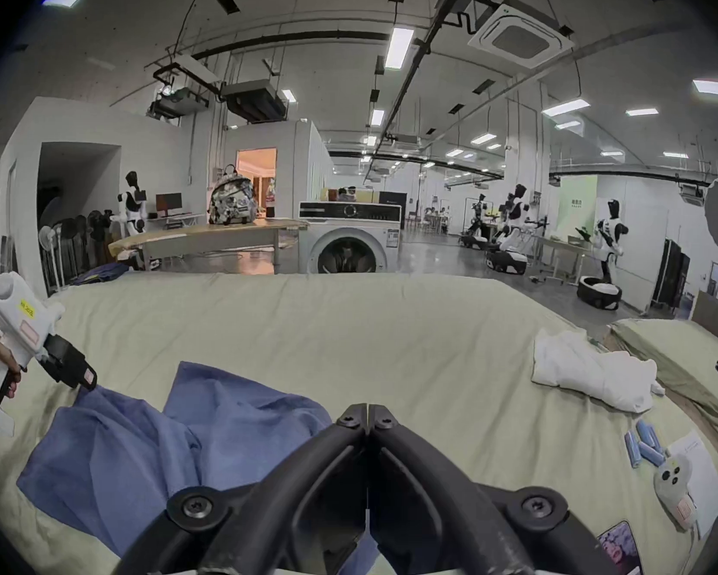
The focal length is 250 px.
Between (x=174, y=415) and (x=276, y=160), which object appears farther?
(x=276, y=160)

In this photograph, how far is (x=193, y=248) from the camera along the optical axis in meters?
0.958

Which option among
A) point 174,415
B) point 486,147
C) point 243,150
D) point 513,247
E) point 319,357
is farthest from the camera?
point 486,147

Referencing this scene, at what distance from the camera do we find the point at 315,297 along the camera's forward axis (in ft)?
2.214

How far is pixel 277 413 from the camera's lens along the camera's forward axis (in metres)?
0.282

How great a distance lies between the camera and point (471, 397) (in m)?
0.317

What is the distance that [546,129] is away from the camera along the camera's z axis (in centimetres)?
448.4

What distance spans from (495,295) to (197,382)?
848 mm

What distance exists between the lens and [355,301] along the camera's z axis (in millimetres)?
657

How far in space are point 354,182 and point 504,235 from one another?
5.137 meters

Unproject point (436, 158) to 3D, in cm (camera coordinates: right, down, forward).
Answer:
(246.2, -419.7, 705.2)

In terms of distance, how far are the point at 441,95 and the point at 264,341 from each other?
8651mm

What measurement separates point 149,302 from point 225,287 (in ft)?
0.842

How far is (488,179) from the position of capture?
6559mm

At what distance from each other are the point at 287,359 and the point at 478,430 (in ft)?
1.041

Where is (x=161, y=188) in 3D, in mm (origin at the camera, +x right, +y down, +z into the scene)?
(-4454, -2278, 4091)

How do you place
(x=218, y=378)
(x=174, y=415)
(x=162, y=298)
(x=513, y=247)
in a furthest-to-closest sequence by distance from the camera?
(x=513, y=247), (x=162, y=298), (x=218, y=378), (x=174, y=415)

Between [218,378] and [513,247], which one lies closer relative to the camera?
[218,378]

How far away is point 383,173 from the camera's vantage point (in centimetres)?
725.1

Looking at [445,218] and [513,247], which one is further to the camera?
[445,218]

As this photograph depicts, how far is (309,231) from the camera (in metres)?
1.373

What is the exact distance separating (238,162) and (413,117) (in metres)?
5.511

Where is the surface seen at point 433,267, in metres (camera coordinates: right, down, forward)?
(1.279, -0.347, 4.117)
